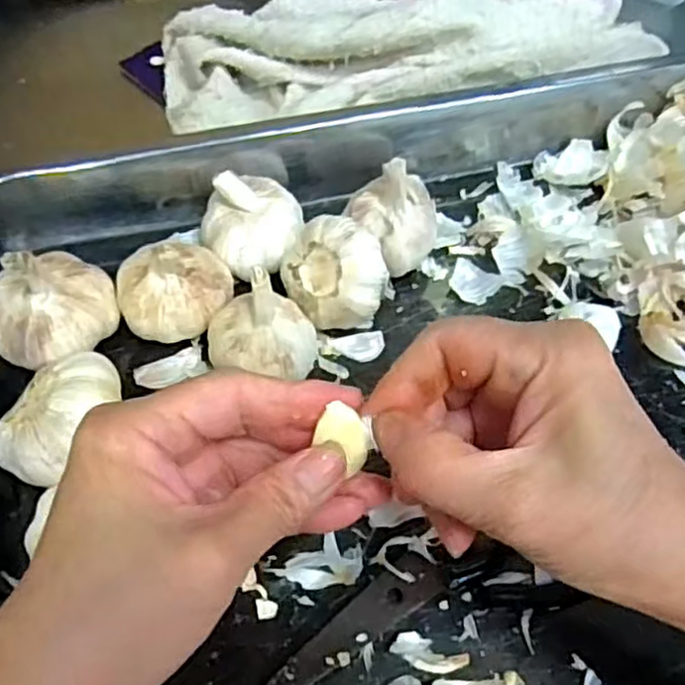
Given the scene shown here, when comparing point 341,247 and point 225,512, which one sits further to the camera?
point 341,247

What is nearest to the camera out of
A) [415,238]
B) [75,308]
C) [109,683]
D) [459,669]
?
[109,683]

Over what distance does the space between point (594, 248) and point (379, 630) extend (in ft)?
0.806

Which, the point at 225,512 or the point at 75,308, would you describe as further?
the point at 75,308

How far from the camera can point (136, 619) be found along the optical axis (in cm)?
18.6

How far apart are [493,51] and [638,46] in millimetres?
120

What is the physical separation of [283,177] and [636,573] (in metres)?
0.310

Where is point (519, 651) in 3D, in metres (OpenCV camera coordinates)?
(0.075, 0.131, 0.292)

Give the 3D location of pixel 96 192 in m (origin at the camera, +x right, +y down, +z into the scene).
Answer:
(-0.144, -0.087, 0.413)

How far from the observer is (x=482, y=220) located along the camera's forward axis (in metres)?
0.416

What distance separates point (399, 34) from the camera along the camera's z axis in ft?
1.429

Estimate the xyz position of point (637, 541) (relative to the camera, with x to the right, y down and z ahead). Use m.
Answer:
(0.082, 0.056, 0.193)

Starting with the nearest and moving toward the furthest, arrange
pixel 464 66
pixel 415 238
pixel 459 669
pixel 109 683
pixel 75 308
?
pixel 109 683
pixel 459 669
pixel 75 308
pixel 415 238
pixel 464 66

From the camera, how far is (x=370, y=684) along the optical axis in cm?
28.5

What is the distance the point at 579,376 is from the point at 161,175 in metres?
0.305

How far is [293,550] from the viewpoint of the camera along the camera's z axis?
1.022 feet

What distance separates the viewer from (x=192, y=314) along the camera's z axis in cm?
35.7

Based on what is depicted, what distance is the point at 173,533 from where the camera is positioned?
0.624 ft

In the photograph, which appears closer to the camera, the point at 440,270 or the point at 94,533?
the point at 94,533

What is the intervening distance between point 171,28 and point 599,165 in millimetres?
289

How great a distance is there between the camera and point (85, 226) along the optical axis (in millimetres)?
414

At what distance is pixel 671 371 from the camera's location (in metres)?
0.371

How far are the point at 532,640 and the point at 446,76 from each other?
1.097 feet
